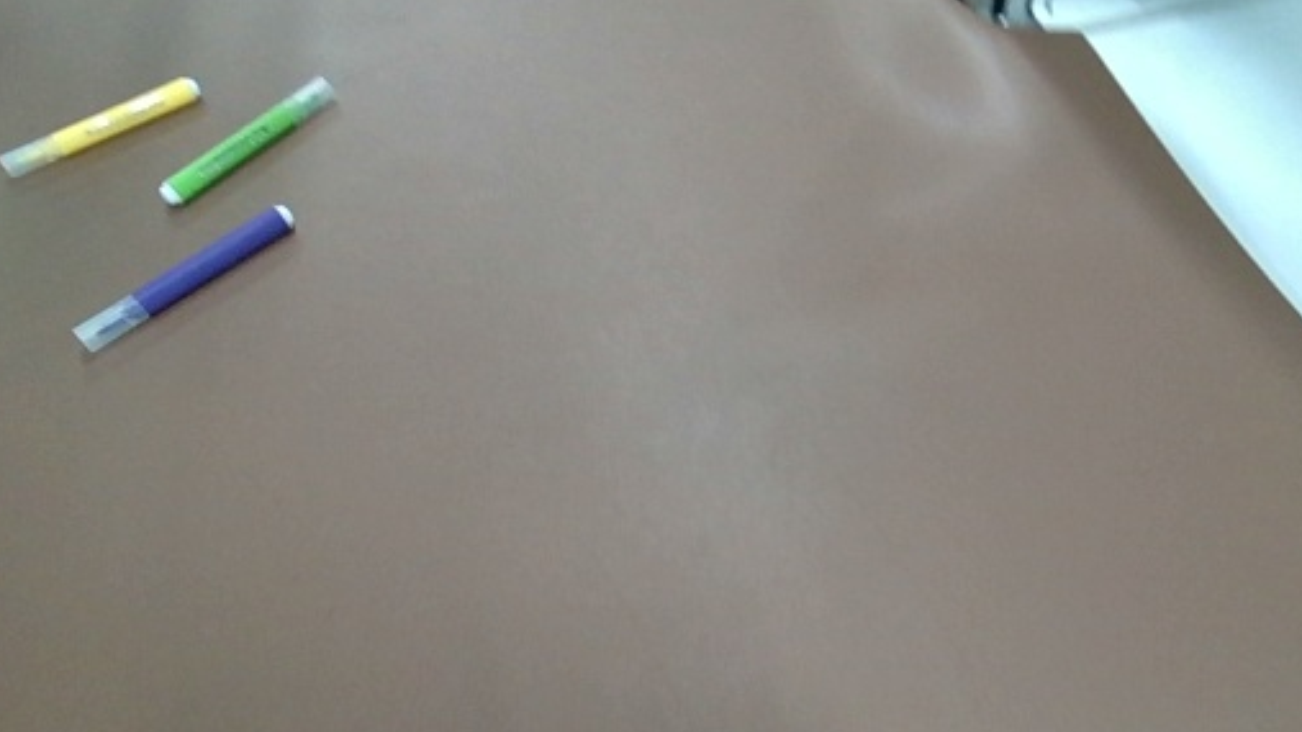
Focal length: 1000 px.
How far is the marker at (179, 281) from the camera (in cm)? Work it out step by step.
Physical size: about 13.0 cm
Endpoints: (82, 341), (290, 214)
Size in the image = sqrt((290 - 82)^2 + (341 - 214)^2) = 244 px
Distance from the camera = focal length * physical size / size in the image = 1000 * 13.0 / 244 = 53.3 cm
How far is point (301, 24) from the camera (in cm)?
73.7
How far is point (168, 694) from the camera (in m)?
0.400
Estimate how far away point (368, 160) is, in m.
0.615
